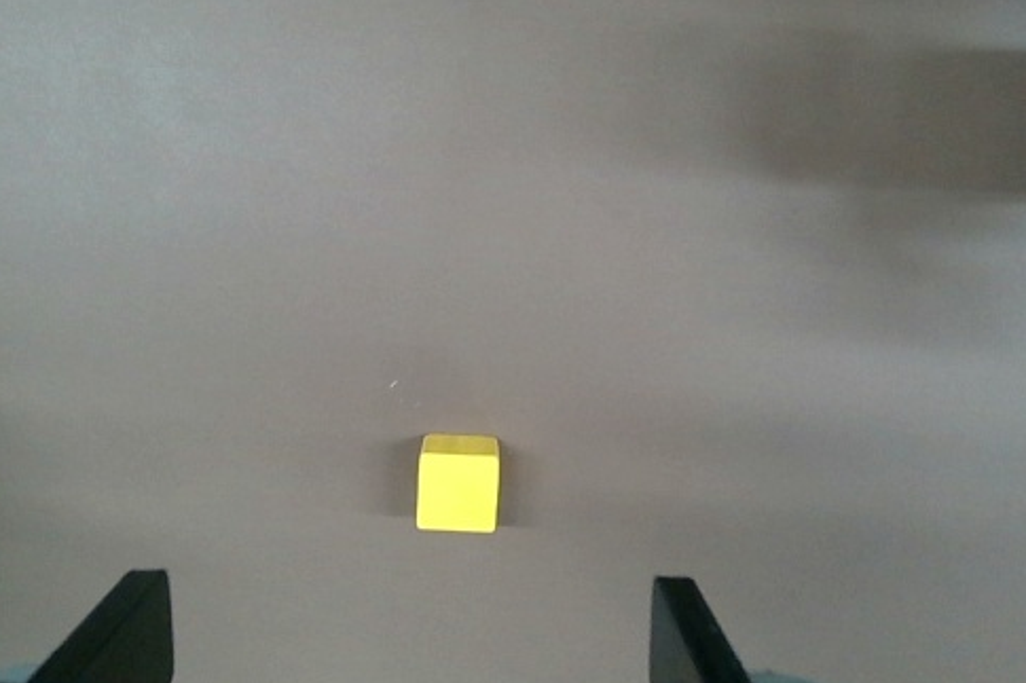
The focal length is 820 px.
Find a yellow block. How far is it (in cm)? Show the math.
Pixel: (460, 466)
Endpoints: (456, 529), (460, 436)
Size in pixels = √((460 − 456)² + (529 − 436)²) = 93 px
Real size ≈ 5.9 cm
Depth = focal length × real size / size in pixels = 820 × 5.9 / 93 = 52.0 cm
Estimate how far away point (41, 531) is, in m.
0.566
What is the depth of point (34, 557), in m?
0.567
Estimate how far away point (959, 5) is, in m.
0.528
